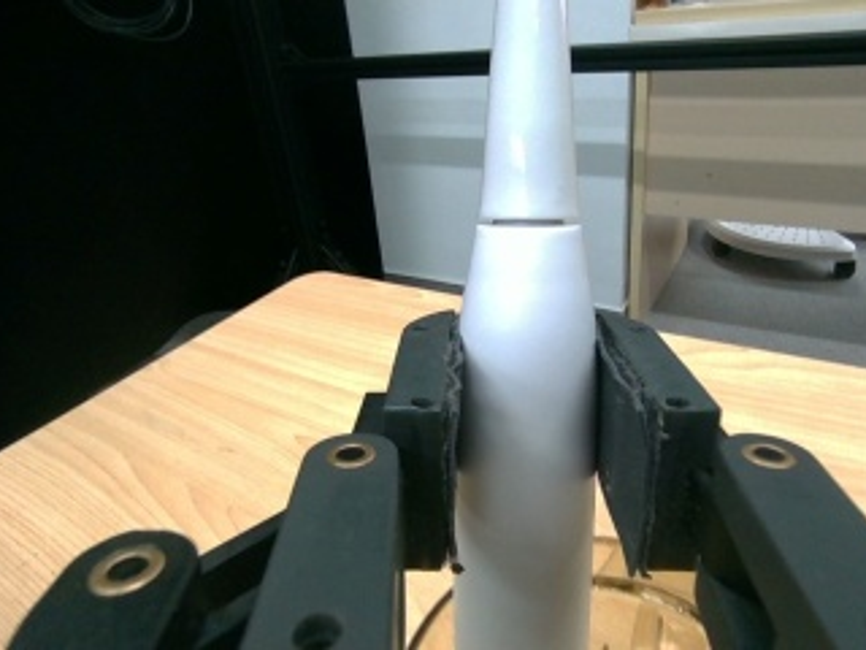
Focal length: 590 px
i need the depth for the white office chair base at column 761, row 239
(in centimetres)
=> 172
